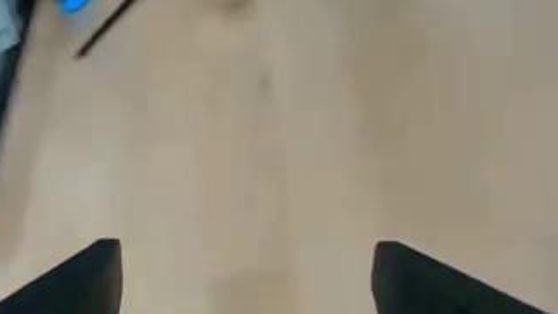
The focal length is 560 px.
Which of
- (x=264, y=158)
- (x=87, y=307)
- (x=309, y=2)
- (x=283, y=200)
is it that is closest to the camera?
(x=87, y=307)

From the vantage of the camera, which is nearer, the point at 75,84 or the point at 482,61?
the point at 482,61

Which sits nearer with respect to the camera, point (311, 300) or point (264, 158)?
point (311, 300)

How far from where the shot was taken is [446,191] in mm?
267

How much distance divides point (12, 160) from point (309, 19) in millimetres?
247

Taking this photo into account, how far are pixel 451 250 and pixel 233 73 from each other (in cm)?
18.4

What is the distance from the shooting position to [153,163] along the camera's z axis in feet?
1.152

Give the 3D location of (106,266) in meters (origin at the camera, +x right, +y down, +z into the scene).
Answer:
(-0.028, 0.018, 0.090)

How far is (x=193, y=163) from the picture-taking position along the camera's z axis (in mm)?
338

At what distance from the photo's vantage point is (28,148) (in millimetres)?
416

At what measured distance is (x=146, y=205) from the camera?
1.090ft

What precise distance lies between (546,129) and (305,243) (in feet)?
0.388

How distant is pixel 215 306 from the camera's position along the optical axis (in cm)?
27.6

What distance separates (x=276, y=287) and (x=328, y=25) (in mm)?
173

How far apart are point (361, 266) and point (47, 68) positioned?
0.343 metres

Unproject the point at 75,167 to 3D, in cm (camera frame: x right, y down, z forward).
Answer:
(-14.3, 0.7, 38.0)

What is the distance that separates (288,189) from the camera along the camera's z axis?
300 mm

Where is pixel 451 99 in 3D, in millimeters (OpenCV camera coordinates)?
(84, -28, 295)

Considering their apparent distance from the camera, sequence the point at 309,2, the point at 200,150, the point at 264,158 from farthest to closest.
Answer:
the point at 309,2 > the point at 200,150 > the point at 264,158

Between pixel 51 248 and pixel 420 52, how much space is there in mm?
250

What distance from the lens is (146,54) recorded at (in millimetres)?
422

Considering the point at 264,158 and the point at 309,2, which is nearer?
the point at 264,158

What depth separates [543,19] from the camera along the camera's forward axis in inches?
11.88
